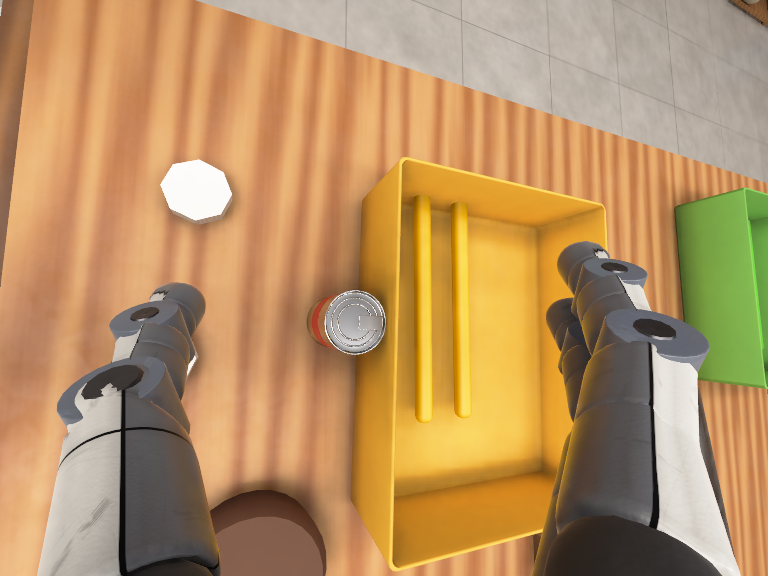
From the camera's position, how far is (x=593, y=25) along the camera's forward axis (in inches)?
82.56

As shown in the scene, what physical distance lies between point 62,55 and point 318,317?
363 millimetres

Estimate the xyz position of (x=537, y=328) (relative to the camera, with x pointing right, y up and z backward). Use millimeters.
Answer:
(240, -63, -523)

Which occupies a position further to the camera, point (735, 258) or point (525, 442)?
point (735, 258)

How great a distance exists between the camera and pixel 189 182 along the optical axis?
34.7cm

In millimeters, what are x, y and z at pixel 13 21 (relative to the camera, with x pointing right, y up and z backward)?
(-397, 286, -358)

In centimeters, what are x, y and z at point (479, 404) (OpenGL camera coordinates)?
(13.5, -16.5, -47.2)

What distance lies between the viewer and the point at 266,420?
1.217 feet

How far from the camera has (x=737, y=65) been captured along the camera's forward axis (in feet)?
9.156

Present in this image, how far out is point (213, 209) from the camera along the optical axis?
1.160ft

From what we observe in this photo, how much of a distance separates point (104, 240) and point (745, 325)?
0.967 metres

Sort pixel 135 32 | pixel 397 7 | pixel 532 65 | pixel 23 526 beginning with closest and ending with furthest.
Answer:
pixel 23 526 → pixel 135 32 → pixel 397 7 → pixel 532 65

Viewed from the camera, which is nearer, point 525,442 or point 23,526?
point 23,526

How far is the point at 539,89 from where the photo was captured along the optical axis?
73.18 inches

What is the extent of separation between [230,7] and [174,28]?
122.6 centimetres

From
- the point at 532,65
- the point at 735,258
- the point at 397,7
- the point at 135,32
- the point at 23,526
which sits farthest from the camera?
the point at 532,65

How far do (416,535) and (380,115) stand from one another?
1.652 feet

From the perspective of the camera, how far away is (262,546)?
31.4cm

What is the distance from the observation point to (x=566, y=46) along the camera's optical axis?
1.980 meters

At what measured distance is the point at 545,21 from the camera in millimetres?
1929

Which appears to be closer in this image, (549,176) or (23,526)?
(23,526)

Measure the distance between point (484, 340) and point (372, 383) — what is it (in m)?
0.208

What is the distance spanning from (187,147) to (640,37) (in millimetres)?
3160
